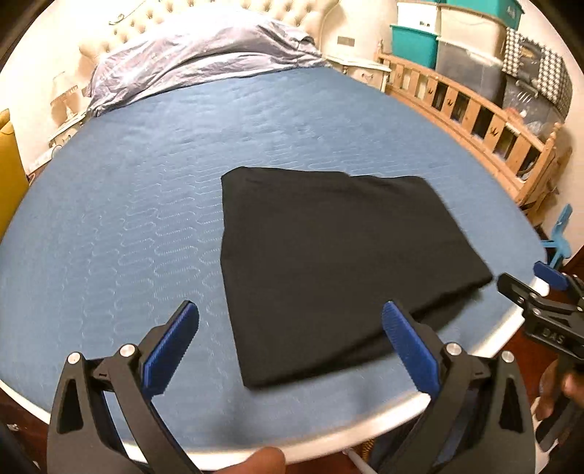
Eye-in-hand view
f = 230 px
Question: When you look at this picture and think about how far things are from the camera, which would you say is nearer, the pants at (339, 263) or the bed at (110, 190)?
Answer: Weighing the pants at (339, 263) against the bed at (110, 190) for camera distance, the nearer is the pants.

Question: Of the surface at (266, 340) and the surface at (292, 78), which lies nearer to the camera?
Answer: The nearer to the camera, of the surface at (266, 340) and the surface at (292, 78), is the surface at (266, 340).

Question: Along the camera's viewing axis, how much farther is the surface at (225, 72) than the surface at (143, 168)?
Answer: Along the viewing axis, the surface at (225, 72) lies beyond the surface at (143, 168) by 57.1 cm.

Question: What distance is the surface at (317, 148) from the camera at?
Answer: Measured from the camera, the surface at (317, 148) is 42.6 cm away.

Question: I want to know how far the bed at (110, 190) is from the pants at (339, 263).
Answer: Straight-line distance, the bed at (110, 190) to the pants at (339, 263): 48.6 cm.

